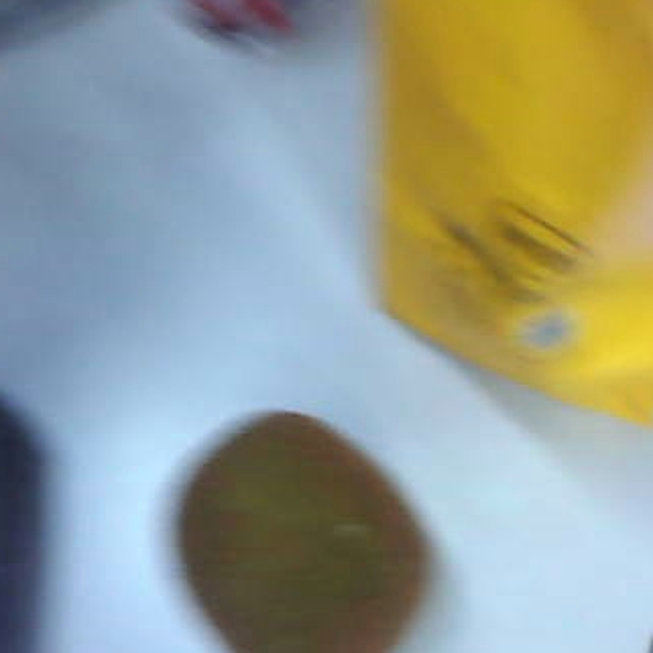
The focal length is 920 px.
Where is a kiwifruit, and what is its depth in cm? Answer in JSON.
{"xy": [302, 552], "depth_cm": 21.9}
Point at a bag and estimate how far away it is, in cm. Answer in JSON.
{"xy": [570, 88], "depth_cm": 13.8}
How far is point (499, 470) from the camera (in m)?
0.272
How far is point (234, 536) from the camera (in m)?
0.222
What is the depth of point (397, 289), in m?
0.267
